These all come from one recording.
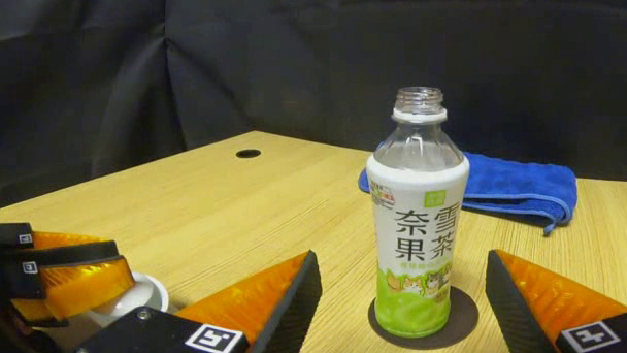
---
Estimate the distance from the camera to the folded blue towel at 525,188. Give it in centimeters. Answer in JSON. {"value_cm": 27.9}
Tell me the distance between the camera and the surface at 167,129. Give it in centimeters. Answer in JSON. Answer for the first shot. {"value_cm": 90.9}
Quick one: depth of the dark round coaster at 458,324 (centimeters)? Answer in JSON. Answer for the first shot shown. {"value_cm": 18.8}
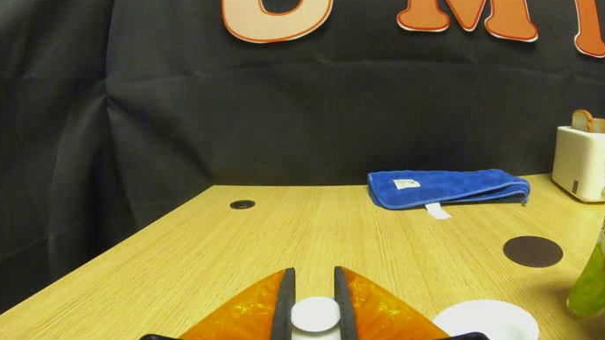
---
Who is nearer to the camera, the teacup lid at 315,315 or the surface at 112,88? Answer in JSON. {"value": "teacup lid at 315,315"}
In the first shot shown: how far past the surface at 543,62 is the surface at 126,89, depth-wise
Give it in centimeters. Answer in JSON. {"value_cm": 52.4}
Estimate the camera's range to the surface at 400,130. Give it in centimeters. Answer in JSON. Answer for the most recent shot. {"value_cm": 60.7}
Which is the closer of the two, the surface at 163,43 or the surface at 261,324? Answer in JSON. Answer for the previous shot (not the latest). {"value": "surface at 261,324"}
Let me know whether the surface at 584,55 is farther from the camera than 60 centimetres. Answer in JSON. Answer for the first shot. {"value": false}
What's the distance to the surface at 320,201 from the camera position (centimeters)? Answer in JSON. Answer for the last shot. {"value_cm": 60.1}
